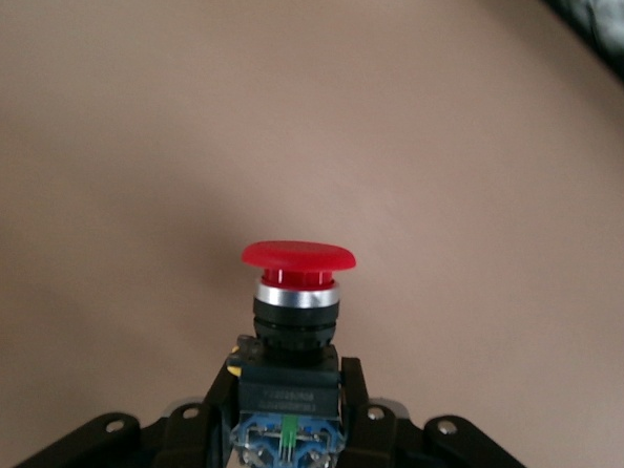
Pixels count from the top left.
camera-to-point at x=92, y=110 distance: 36 cm
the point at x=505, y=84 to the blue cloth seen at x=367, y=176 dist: not in frame
the point at x=107, y=28 camera depth: 36 cm
pixel of the button: x=295, y=297
